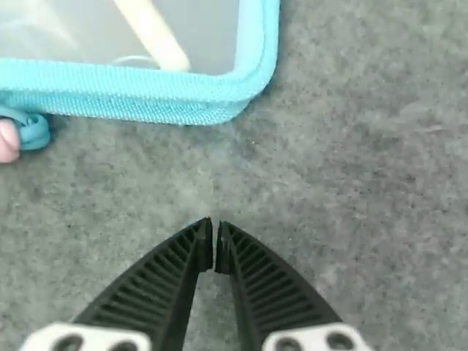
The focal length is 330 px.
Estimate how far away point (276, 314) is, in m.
0.084
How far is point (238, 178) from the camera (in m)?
0.139
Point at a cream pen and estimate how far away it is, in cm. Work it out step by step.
Position in the image: (149, 34)
Endpoints: (141, 42), (166, 25)
Size in pixels = √((166 - 141)² + (42 - 25)²) = 30 px
Real size ≈ 1.3 cm
Depth = focal length × real size / size in pixels = 330 × 1.3 / 30 = 14.3 cm
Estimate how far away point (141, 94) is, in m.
0.113
